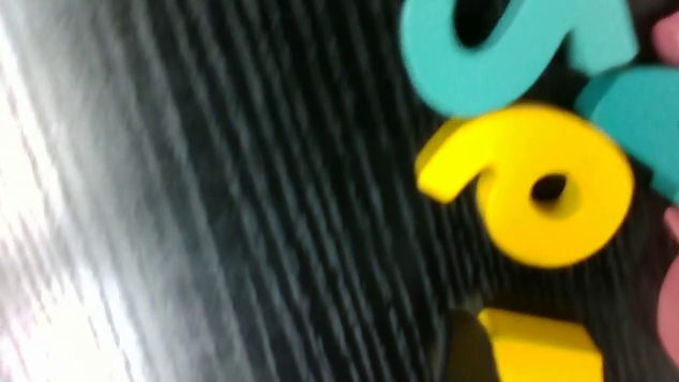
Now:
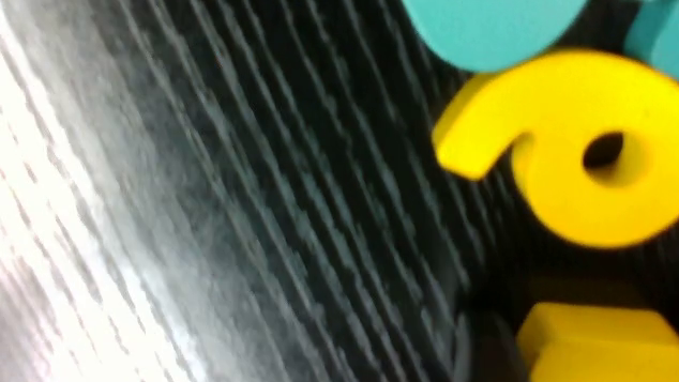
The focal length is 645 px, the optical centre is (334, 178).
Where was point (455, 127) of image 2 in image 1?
[436, 156]
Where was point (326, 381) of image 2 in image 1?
[303, 365]
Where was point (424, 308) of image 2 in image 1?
[392, 308]
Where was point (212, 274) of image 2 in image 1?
[219, 262]
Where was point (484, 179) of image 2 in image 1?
[452, 203]
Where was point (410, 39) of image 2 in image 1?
[406, 83]
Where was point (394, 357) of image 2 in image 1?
[364, 349]
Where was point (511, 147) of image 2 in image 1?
[476, 178]
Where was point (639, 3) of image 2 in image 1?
[587, 75]
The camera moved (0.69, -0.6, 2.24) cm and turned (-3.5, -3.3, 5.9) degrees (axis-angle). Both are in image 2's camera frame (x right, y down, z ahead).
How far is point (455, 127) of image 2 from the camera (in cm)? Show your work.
Same point in image 1: (436, 156)
Lens distortion: small
With the camera's turn undone = (436, 156) rotated by (3.5, 3.3, -5.9) degrees = (470, 104)
Parallax in y = 104 - 127 = -23 px
Pixels from centre = 104 - 178 = -74 px
Depth = (focal length · move down - pixels from centre · move ahead) / parallax = (645 · (-0.6) - (-74) · 2.24) / (-23) = (-387 - (-165.76)) / (-23) = -221.24 / (-23) = 9.6 cm
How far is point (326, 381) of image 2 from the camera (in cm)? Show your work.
Same point in image 1: (303, 365)
Lens distortion: small
With the camera's turn undone = (303, 365) rotated by (3.5, 3.3, -5.9) degrees = (357, 323)
Parallax in y = 323 - 381 = -58 px
Pixels from centre = 323 - 178 = 145 px
Depth = (focal length · move down - pixels from centre · move ahead) / parallax = (645 · (-0.6) - 145 · 2.24) / (-58) = (-387 - 324.8) / (-58) = -711.8 / (-58) = 12.3 cm
